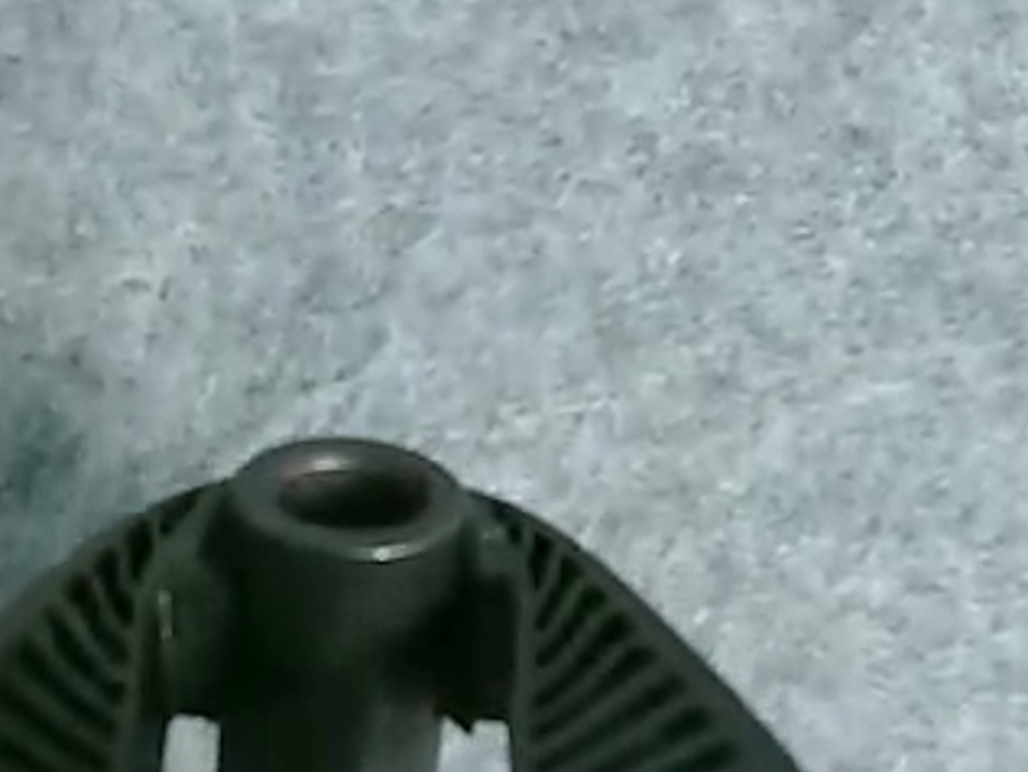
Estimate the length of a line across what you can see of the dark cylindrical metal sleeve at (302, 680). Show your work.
Real size ≈ 1.6 cm
Endpoints: (227, 675), (434, 691)
Size in the image = sqrt((434 - 227)^2 + (691 - 675)^2) = 208 px
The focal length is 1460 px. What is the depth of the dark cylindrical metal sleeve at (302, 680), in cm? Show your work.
Distance from the camera = focal length * real size / size in the image = 1460 * 1.6 / 208 = 11.2 cm
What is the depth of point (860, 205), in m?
0.18
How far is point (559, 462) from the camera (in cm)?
16.6
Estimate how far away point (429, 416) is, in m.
0.17
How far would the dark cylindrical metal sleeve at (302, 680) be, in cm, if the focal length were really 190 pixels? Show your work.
Distance from the camera = focal length * real size / size in the image = 190 * 1.6 / 208 = 1.5 cm
